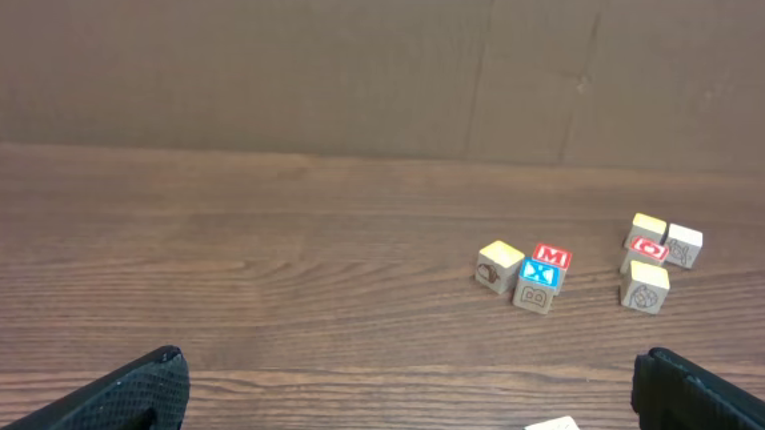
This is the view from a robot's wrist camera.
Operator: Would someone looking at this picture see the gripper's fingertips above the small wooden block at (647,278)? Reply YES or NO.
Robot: NO
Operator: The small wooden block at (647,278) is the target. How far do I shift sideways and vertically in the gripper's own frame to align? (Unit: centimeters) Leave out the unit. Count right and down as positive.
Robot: (20.4, 13.5)
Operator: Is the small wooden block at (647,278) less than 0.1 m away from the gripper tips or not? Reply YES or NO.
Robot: NO
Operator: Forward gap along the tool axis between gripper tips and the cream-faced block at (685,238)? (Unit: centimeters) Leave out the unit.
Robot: 30.8
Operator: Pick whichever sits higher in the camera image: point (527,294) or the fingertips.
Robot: point (527,294)
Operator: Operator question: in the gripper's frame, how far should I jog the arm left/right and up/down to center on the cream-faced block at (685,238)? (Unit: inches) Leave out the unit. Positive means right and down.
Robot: (11.0, 5.4)
